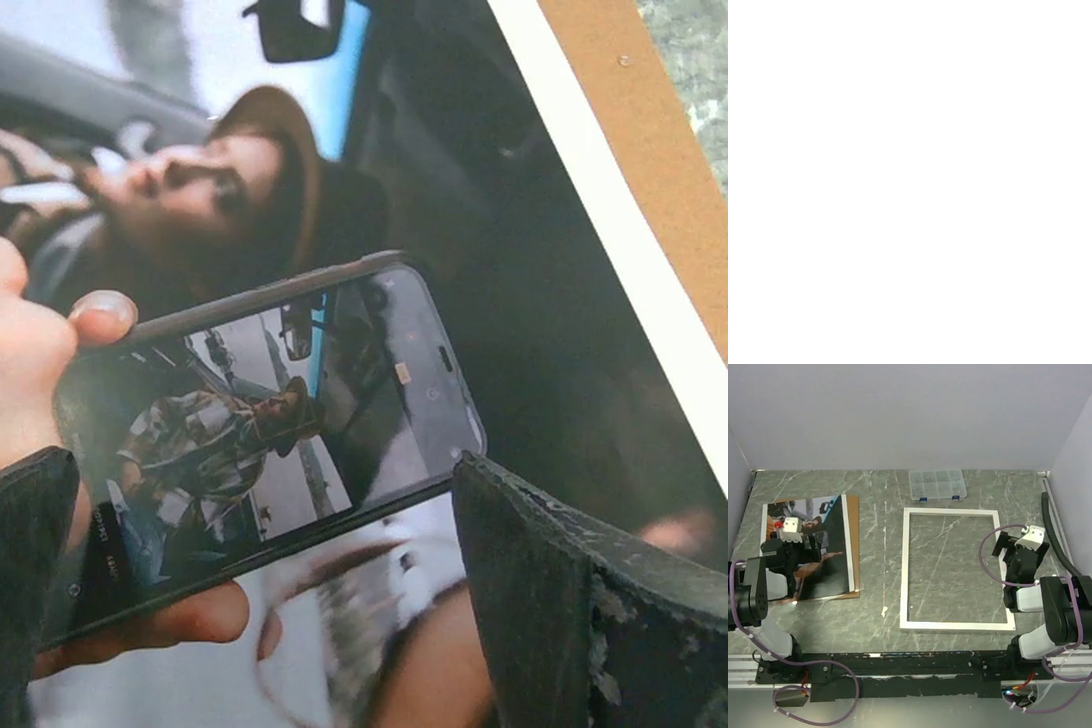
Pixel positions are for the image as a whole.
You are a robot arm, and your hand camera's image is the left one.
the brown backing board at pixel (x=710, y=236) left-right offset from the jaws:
14 cm right
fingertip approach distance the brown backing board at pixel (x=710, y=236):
9 cm
